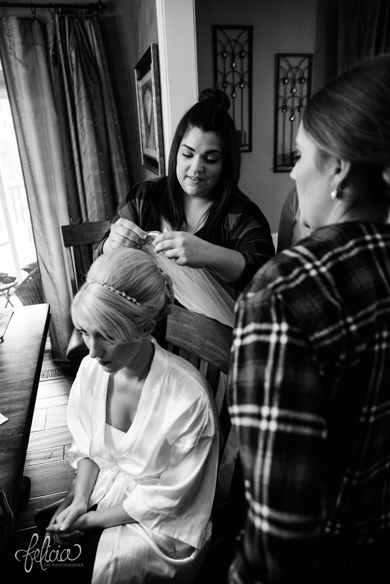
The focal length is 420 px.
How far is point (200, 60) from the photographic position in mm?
2791

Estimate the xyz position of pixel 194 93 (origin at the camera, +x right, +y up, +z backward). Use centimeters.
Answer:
(0, 93, -196)

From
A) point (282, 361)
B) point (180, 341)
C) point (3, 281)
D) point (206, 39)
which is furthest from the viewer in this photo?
point (3, 281)

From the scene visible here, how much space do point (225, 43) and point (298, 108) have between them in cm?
70

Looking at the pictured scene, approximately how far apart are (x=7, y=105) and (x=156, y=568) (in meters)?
3.41

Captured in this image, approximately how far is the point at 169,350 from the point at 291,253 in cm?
99

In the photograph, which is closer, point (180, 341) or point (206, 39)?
point (180, 341)

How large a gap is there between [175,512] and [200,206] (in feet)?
3.35

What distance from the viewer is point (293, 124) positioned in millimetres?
3123

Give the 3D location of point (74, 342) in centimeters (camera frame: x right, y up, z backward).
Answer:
(-55, -23, -190)

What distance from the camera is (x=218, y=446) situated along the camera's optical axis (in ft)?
3.63

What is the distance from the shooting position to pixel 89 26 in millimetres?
2742

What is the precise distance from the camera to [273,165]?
320 centimetres

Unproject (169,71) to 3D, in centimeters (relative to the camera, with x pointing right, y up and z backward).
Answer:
(-12, 100, -189)

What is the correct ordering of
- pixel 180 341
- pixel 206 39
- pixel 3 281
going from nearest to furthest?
pixel 180 341
pixel 206 39
pixel 3 281

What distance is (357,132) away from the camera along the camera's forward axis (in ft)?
1.66

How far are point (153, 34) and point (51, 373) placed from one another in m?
2.30

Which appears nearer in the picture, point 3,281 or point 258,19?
point 258,19

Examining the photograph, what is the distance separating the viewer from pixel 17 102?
9.25 ft

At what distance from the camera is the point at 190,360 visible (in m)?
1.40

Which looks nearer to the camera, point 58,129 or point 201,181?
point 201,181

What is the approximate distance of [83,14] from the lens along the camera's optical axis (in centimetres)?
274

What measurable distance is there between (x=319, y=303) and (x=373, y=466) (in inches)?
10.5
